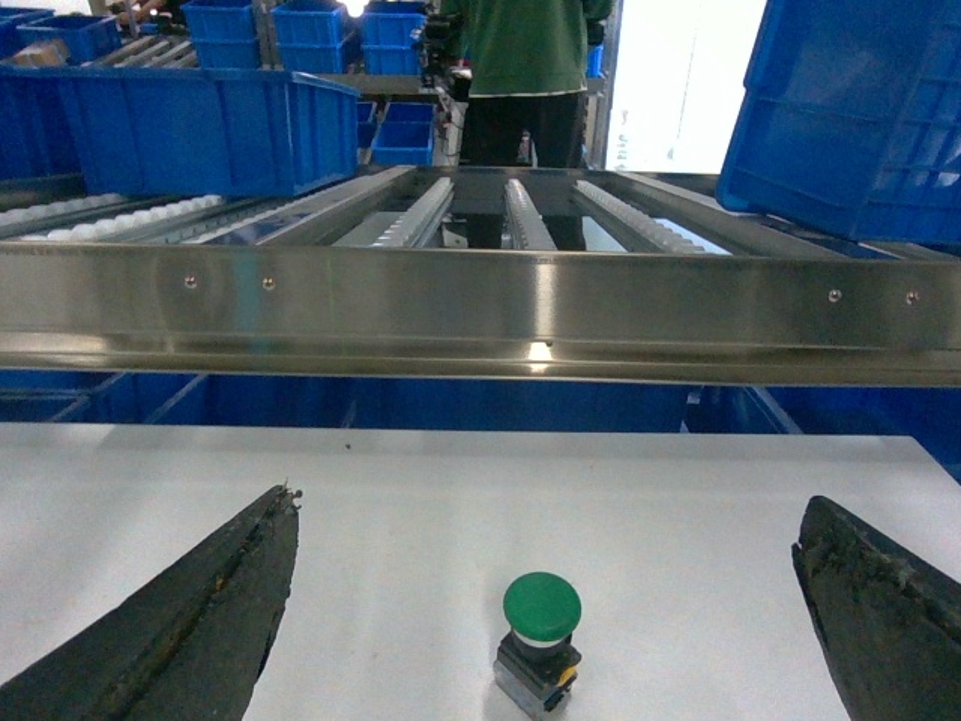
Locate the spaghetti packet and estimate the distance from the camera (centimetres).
The camera can't see the spaghetti packet from here.

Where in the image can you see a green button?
(539, 604)

